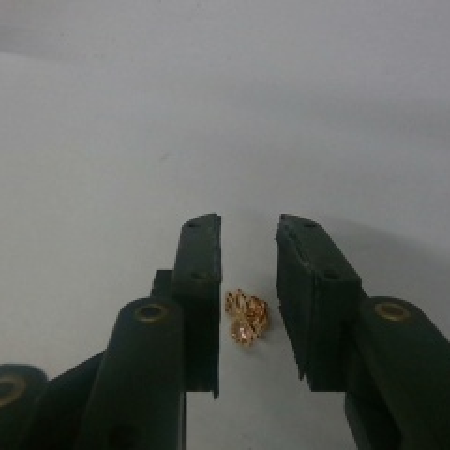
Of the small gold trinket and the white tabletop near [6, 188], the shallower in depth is the small gold trinket.
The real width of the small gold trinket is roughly 12 mm.
